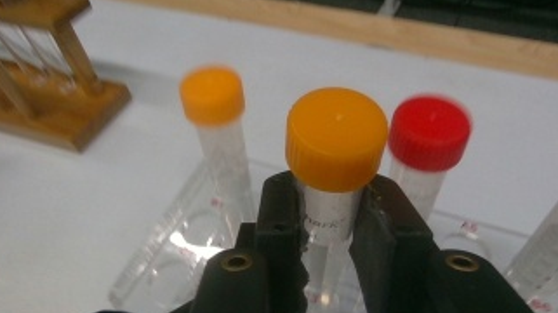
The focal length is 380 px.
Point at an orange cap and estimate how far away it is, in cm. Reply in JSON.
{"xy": [212, 93], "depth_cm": 12.1}
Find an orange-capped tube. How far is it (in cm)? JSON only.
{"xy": [338, 120], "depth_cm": 6.7}
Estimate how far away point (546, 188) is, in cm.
24.2
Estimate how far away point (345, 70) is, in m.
0.330
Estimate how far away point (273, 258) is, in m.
0.075
